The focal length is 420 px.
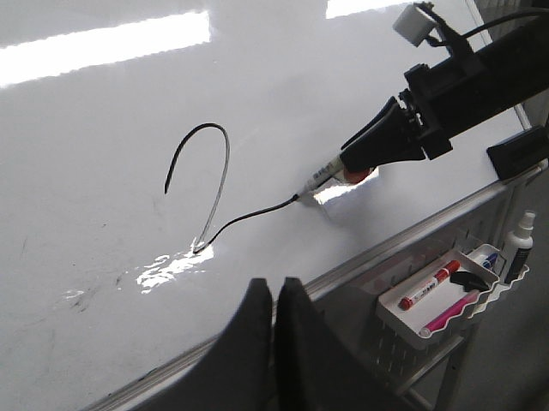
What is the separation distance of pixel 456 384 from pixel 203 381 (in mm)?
1133

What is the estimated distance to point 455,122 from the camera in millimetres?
356

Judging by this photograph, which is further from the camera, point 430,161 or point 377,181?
point 430,161

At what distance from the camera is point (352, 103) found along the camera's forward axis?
1.638ft

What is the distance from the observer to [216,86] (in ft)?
1.35

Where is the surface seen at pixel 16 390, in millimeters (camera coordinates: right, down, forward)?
(-173, 135, 285)

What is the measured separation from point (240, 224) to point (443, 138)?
19.4 centimetres

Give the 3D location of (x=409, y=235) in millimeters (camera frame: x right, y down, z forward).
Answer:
(159, 55, 502)

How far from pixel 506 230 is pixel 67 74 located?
0.72m

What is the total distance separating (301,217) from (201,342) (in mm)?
153

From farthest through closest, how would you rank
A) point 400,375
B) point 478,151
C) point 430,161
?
point 400,375 → point 478,151 → point 430,161

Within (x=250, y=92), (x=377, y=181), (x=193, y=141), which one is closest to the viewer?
(x=193, y=141)

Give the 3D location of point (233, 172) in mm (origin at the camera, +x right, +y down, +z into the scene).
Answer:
(-39, -15, 402)

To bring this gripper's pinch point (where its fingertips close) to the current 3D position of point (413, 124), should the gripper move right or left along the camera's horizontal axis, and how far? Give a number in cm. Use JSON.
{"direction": "right", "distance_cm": 11.9}

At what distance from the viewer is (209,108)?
40.2 centimetres

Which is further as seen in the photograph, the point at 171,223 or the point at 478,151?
the point at 478,151

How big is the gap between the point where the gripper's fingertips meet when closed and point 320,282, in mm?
316

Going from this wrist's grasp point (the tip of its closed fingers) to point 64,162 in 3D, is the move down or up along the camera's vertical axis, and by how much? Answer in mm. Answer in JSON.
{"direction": "up", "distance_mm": 53}

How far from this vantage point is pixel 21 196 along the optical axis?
1.019 ft

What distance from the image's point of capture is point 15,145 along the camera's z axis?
31.6cm

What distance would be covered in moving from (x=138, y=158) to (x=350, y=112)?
0.827ft

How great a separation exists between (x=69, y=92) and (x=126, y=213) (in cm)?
10.7

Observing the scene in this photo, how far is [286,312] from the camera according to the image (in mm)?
93

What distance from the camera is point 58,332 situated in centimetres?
30.4

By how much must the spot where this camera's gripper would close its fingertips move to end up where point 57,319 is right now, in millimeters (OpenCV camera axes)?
(-155, 61, 189)

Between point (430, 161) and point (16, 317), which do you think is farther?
point (430, 161)

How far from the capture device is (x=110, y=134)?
352mm
